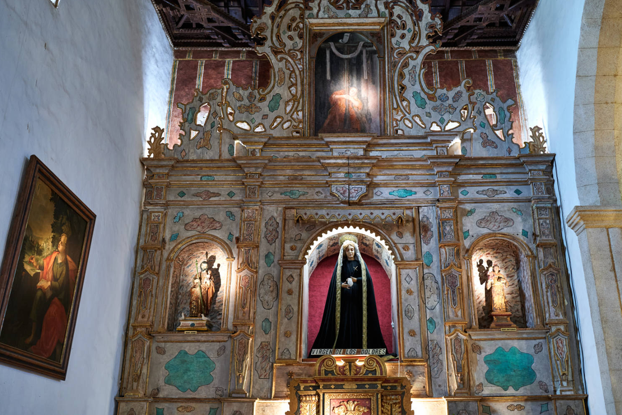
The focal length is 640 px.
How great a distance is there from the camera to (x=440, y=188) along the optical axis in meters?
9.47

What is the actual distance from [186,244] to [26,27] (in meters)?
3.95

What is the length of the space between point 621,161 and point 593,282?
66.5 inches

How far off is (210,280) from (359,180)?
266 cm

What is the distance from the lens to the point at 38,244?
6460mm

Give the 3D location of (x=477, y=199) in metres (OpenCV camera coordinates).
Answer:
(2.49, -0.12, 9.47)

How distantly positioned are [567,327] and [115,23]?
7378 millimetres

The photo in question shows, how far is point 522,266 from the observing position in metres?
9.26

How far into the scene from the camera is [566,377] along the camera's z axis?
820cm

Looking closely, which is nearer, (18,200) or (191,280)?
(18,200)

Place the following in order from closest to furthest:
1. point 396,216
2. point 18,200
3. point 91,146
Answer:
point 18,200, point 91,146, point 396,216

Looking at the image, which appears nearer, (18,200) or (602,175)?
(18,200)

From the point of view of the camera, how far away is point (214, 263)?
966 cm

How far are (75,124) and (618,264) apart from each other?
21.7ft

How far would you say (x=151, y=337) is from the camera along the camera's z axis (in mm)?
8900

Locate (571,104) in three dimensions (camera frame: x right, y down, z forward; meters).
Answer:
(3.50, -1.38, 8.45)

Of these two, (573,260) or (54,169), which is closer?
(54,169)

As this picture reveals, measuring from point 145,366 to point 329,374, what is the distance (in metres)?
2.51

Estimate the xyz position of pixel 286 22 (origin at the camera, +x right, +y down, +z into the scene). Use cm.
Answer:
(-40, -308, 1074)

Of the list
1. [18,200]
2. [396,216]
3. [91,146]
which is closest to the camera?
[18,200]

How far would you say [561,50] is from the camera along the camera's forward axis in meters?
8.99

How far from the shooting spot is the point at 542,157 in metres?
9.41

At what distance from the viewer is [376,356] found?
8196 millimetres
